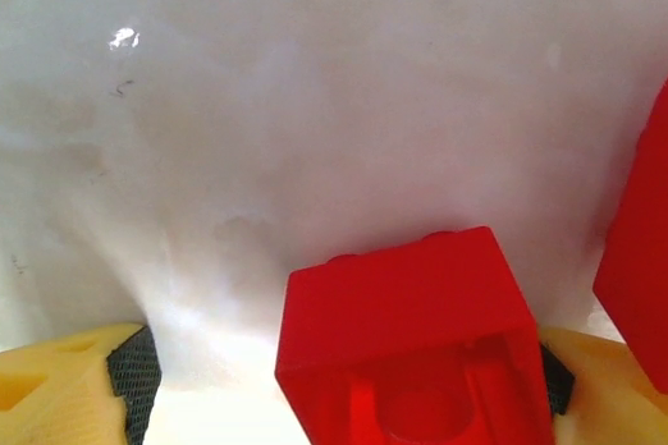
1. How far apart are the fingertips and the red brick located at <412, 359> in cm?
3.3 centimetres
